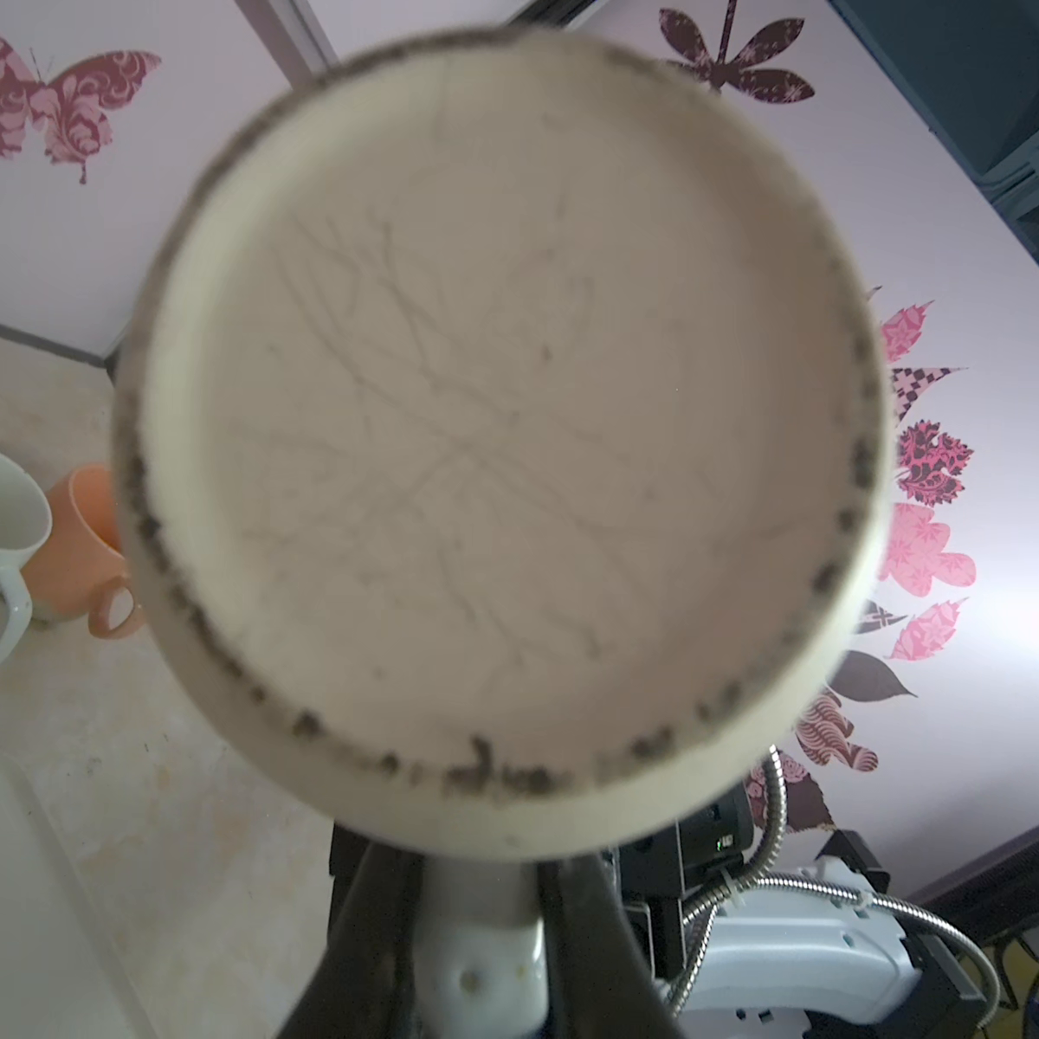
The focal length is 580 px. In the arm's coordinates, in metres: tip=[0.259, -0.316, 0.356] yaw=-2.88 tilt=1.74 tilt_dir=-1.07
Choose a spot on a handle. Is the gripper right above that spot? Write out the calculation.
Handle: pixel (479, 945)
Going straight down, the gripper lands: left of the image
Offset right in the image ≈ -0.005 m (as if seen from straight overhead; perspective puts the point's pixel right of the landing spot)
Offset up in the image ≈ -0.028 m
Image right, in the arm's axes = (cos(yaw), sin(yaw)) = (cos(-2.88), sin(-2.88)) = (-0.966, -0.259)
Image up, in the arm's axes = (-sin(yaw), cos(yaw)) = (0.259, -0.966)
Move = offset right × image right + offset up × image up = -0.005 × (-0.966, -0.259) + (-0.028) × (0.259, -0.966) = (-0.002, 0.028) m
Target = tip + move = (0.259, -0.316) + (-0.002, 0.028) = (0.257, -0.288) m
Length of the move = √((-0.002)² + 0.028²) = 0.028 m
Lined up (within 0.02 m)? 0.028 ≥ 0.02, so no
